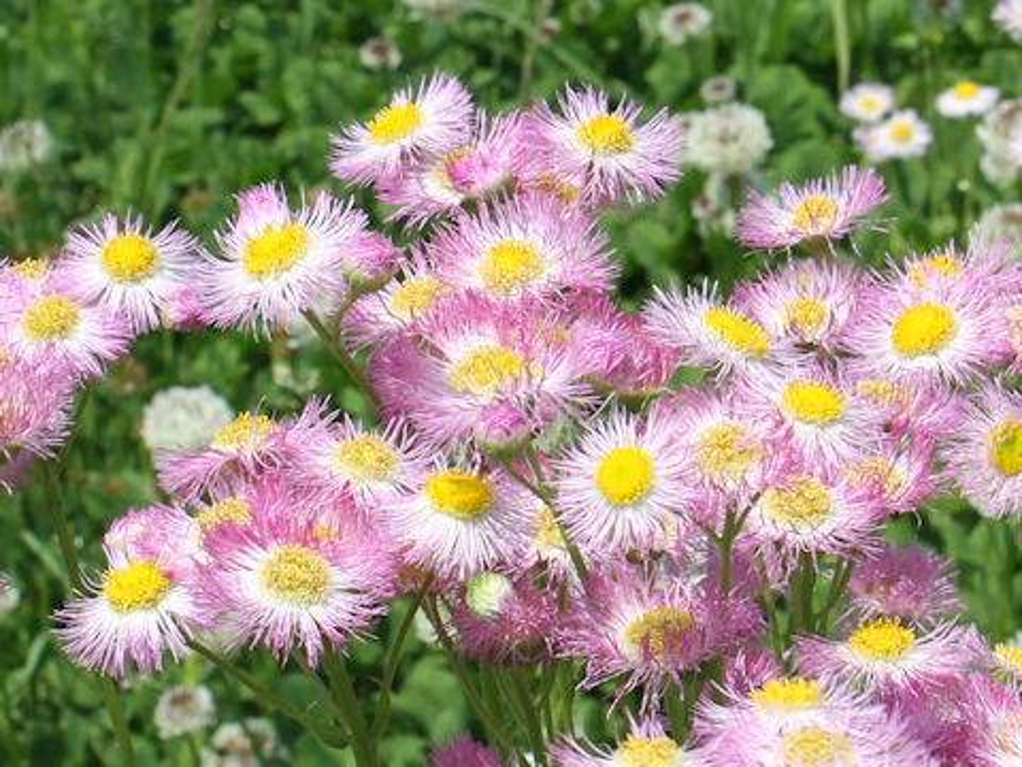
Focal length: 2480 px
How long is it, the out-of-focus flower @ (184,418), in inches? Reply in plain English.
Looks like 0.8 inches.
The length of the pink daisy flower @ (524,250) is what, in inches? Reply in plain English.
It's about 0.9 inches long.
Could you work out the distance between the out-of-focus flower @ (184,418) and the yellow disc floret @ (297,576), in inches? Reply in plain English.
It comes to 10.2 inches.
